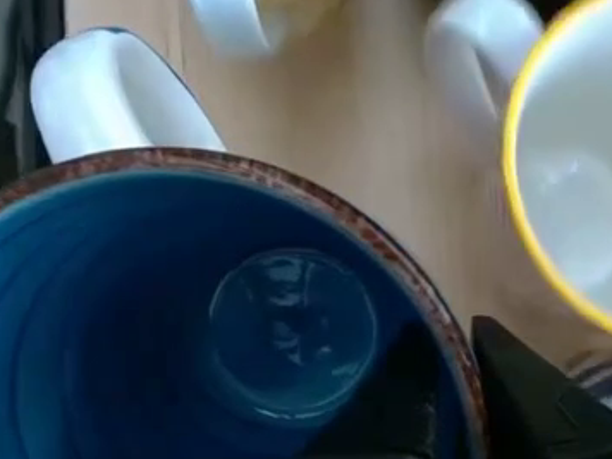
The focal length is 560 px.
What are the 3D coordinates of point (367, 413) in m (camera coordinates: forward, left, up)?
(0.067, -0.008, -0.023)

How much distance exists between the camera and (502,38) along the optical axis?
135 millimetres

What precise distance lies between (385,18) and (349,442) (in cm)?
26.1

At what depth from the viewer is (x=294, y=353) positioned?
0.145 m

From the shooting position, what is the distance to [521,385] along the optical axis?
0.072 meters

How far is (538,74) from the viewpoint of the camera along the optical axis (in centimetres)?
12.6

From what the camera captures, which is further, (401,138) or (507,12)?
(401,138)

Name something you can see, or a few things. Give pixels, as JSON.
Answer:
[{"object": "blue mug", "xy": [181, 367]}]

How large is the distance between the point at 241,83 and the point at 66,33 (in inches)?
3.65

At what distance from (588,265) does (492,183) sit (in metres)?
0.068

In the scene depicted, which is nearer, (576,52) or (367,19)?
(576,52)

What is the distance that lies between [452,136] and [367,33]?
69 mm

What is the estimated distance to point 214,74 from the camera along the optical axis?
11.50 inches

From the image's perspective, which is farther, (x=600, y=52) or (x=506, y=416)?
(x=600, y=52)

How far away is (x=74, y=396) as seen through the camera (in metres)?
0.126

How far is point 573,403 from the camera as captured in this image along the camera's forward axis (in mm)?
66

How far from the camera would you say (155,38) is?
0.981ft

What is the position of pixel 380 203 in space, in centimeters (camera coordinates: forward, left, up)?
(27.0, -3.7, 1.2)
